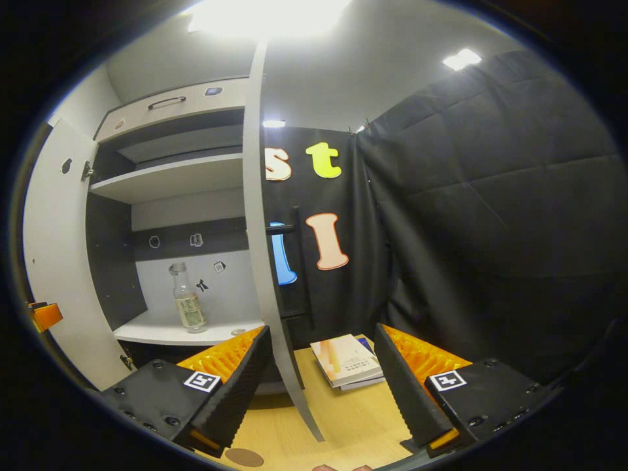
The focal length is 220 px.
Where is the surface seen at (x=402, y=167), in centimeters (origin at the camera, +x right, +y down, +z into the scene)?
(41.3, -36.9, 86.7)

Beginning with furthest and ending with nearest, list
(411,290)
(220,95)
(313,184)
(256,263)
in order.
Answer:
(313,184)
(411,290)
(220,95)
(256,263)

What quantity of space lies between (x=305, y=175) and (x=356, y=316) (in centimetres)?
87.8

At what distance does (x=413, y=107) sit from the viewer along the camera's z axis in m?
0.730

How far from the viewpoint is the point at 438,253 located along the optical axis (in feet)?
2.391

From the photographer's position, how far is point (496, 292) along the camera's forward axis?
0.469 m

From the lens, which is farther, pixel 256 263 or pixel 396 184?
pixel 396 184

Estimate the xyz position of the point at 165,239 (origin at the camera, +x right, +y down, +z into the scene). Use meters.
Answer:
(-0.498, 0.010, 0.567)

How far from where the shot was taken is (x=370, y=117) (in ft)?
3.970

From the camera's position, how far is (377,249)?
104.8 cm

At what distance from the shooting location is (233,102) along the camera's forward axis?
0.365 metres

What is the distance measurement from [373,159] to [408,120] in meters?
0.345

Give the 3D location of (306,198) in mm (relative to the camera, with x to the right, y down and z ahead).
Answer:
(-38, -210, 1025)

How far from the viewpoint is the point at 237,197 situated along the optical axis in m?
0.630

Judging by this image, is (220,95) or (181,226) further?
(181,226)

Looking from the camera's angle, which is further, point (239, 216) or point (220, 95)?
point (239, 216)

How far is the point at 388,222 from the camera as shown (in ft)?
3.321

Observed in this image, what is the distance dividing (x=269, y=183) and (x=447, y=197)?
78.9 cm

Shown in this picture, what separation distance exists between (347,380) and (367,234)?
0.809m

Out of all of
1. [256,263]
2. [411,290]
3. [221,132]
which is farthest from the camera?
[411,290]

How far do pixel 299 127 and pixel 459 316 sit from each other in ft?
4.638

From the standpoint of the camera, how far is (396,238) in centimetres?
96.8

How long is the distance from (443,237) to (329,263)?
0.540 metres
